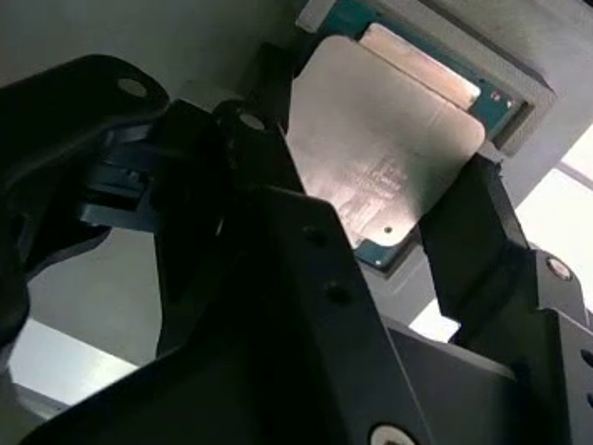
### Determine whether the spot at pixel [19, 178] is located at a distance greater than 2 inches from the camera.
Yes

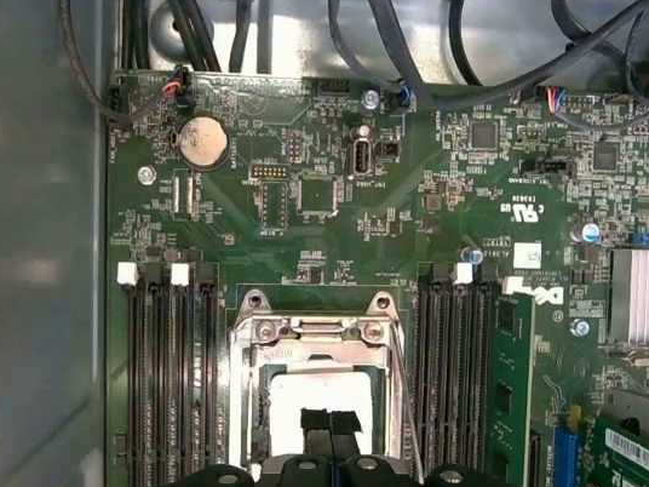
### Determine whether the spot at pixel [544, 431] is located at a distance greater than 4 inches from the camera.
Yes

